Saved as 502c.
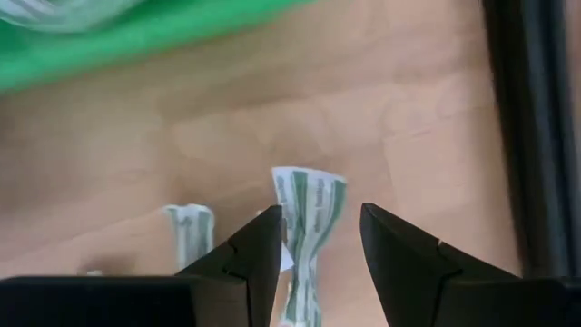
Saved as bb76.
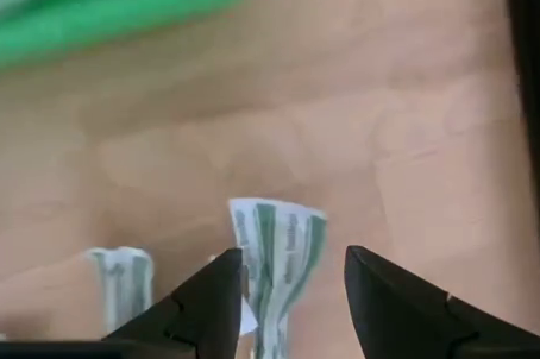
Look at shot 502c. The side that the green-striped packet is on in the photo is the left.
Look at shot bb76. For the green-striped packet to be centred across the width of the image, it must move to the right.
